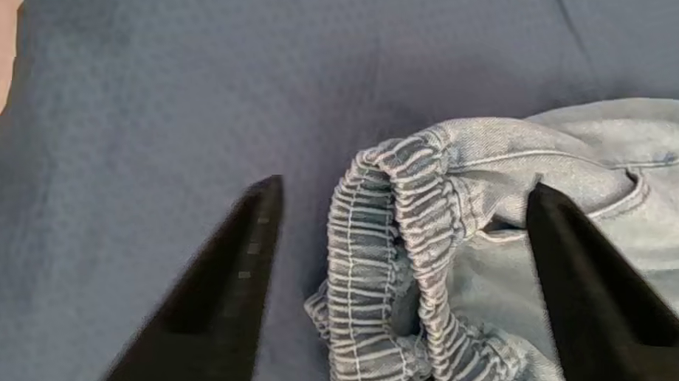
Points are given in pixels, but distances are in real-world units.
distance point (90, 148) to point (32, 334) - 10.1 centimeters.
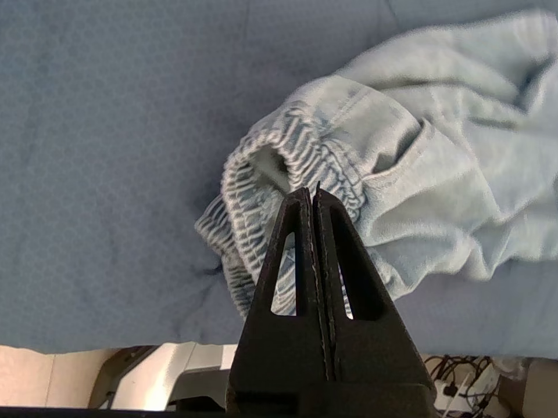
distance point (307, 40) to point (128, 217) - 21.1 centimeters.
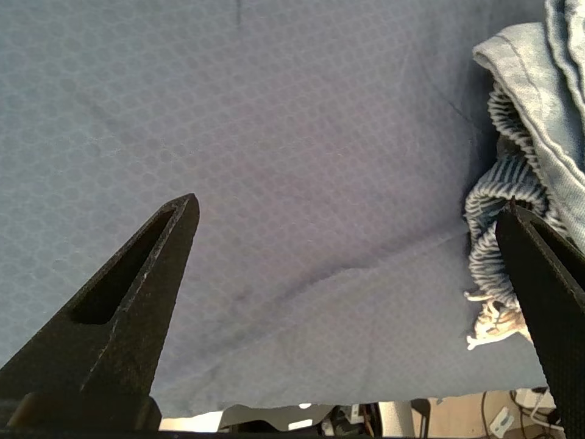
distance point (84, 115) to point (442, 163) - 21.7 centimeters.
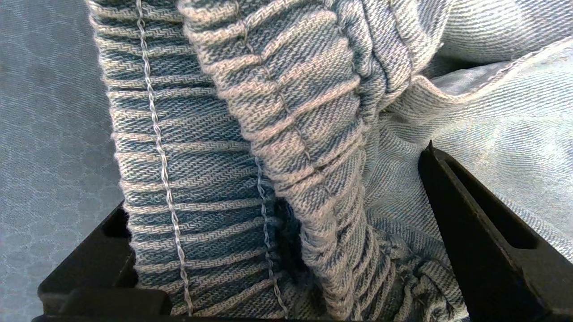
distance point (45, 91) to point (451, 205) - 13.3 centimeters.
